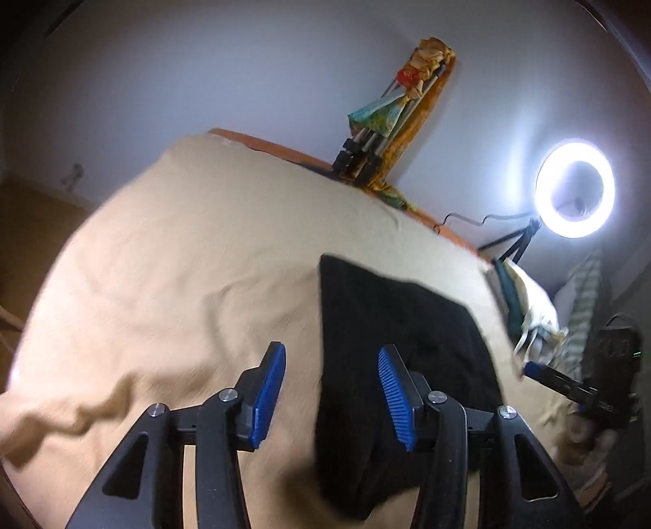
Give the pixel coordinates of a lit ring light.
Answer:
(576, 187)

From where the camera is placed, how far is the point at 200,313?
0.157m

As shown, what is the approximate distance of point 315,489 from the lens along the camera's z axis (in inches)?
4.59

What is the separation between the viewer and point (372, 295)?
0.790ft

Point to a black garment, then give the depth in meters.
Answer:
(403, 326), 0.232 meters

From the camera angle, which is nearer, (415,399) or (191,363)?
(415,399)

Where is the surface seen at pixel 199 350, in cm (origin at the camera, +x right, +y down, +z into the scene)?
(-7.9, 4.3, 13.5)

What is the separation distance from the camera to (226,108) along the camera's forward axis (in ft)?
1.189

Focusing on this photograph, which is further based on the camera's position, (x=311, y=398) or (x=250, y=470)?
(x=311, y=398)

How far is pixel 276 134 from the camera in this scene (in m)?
0.413

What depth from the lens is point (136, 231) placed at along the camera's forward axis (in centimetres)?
16.8

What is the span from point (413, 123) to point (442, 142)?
97 mm

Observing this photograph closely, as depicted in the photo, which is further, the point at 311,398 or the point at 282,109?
the point at 282,109

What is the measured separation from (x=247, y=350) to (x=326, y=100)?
1.402 feet

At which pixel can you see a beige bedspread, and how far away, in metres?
(183,265), 0.175 metres

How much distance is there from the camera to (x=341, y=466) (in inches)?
5.06

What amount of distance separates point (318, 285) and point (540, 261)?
852 millimetres

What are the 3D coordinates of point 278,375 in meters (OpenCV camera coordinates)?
(-0.021, 0.039, 0.096)

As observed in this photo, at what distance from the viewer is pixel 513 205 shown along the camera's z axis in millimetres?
481

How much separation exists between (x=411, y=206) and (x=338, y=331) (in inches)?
16.34
